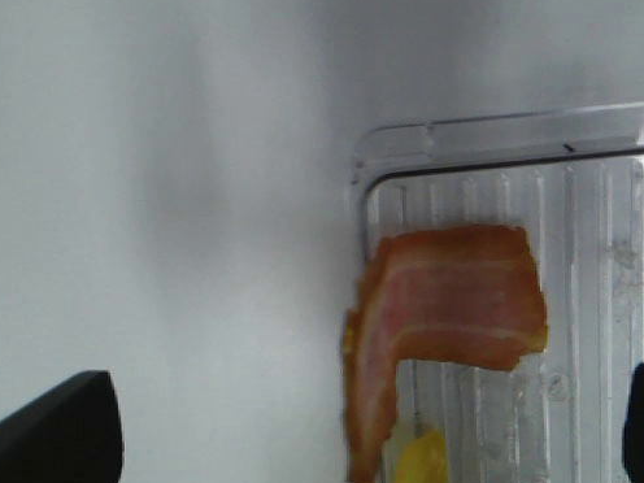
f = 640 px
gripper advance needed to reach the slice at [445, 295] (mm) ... 90
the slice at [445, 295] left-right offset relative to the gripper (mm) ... right 26
